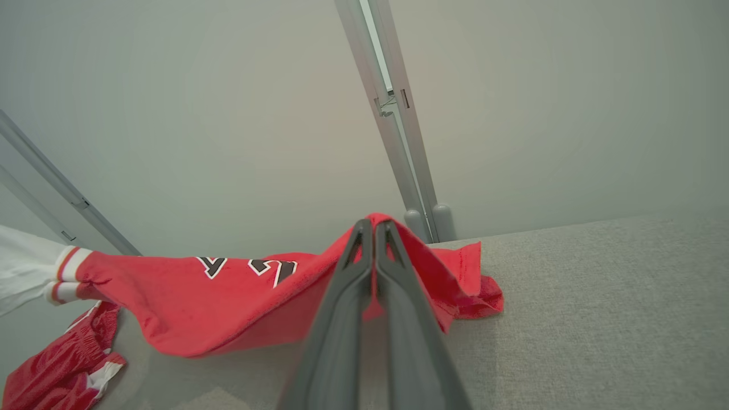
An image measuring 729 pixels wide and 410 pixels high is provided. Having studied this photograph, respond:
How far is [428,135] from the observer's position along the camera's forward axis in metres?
0.535

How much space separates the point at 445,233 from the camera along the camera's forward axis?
650 mm

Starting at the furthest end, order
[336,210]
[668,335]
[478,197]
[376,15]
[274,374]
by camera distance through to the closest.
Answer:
[336,210]
[478,197]
[376,15]
[274,374]
[668,335]

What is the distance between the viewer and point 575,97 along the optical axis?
17.75 inches

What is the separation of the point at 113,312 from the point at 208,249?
37.5 centimetres

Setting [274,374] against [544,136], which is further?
[544,136]

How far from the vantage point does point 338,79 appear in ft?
1.669

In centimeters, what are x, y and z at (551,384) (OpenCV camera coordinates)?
(13.9, 13.5, 20.3)

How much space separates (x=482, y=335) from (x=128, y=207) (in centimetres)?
97.3

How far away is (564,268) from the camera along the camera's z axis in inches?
11.25

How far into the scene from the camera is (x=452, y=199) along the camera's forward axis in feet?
1.975

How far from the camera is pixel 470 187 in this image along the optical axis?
0.579 meters

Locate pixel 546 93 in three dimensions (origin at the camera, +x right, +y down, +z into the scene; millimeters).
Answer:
(301, -182, 457)

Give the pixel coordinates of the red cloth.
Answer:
(228, 302)

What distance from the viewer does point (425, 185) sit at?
59.9cm

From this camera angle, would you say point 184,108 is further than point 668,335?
Yes

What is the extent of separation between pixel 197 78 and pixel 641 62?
30.30 inches

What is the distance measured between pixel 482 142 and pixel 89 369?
69.4 centimetres
